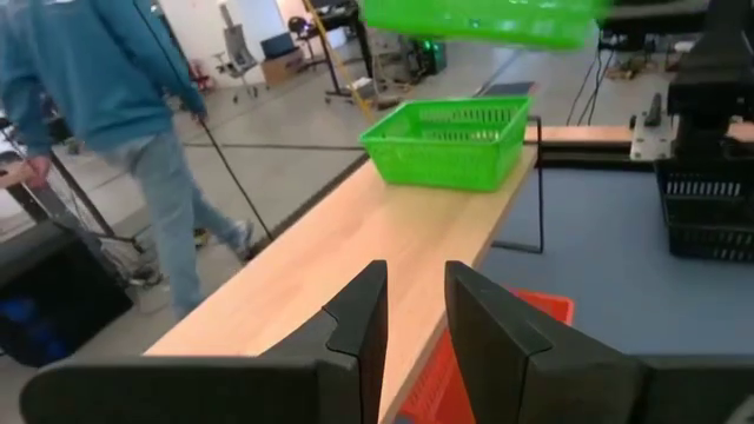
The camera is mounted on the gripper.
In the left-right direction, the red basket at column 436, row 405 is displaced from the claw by 4.0 cm to the right.
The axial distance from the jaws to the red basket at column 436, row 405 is 16.4 cm.
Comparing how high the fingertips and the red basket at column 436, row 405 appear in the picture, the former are higher.
